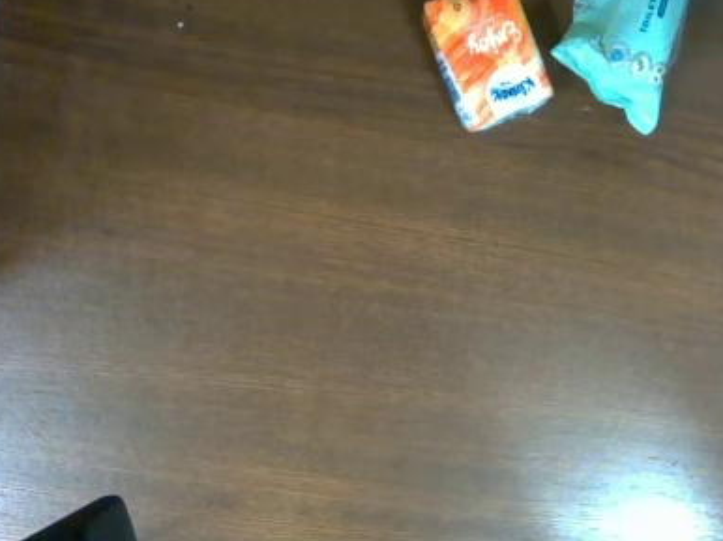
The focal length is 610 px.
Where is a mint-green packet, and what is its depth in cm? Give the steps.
Pixel: (619, 42)
Endpoints: (570, 29), (674, 55)
Apparent size = √((674 − 570)² + (55 − 29)²) = 107 px
Actual size ≈ 6.1 cm
Depth = focal length × actual size / apparent size = 610 × 6.1 / 107 = 34.8 cm
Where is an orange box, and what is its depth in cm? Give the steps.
Pixel: (482, 38)
Endpoints: (441, 69), (531, 36)
Apparent size = √((531 − 441)² + (69 − 36)²) = 96 px
Actual size ≈ 5.4 cm
Depth = focal length × actual size / apparent size = 610 × 5.4 / 96 = 34.3 cm
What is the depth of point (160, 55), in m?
0.344
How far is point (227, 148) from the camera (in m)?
0.355
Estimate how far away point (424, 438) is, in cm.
39.5
